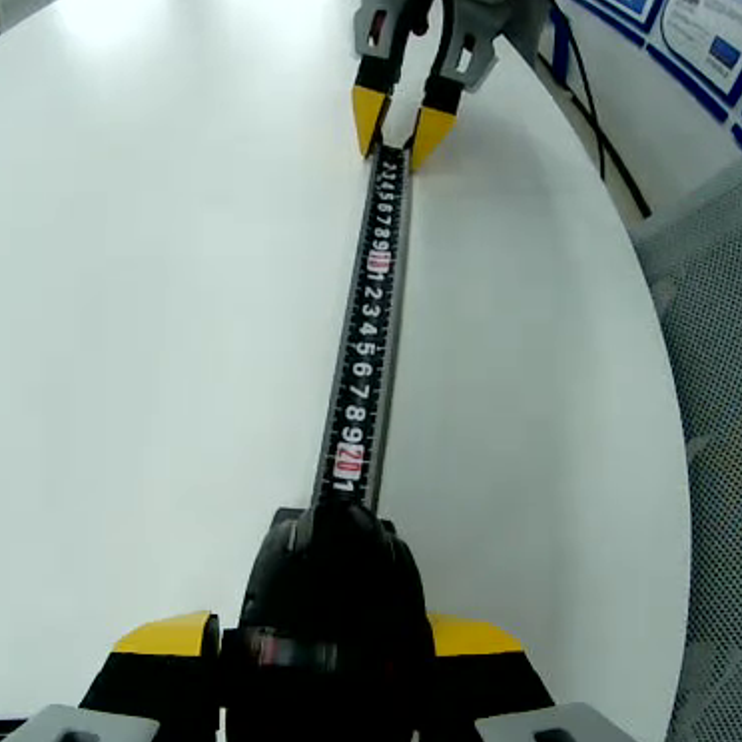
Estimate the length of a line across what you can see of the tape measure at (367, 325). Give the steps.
Physical size ~ 2.6 cm
Opposite edges: (345, 323), (398, 330)
Apparent size = sqrt((398 - 345)**2 + (330 - 323)**2) = 53 px
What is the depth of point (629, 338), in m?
0.208
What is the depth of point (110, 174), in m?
0.247
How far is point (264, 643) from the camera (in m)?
0.085
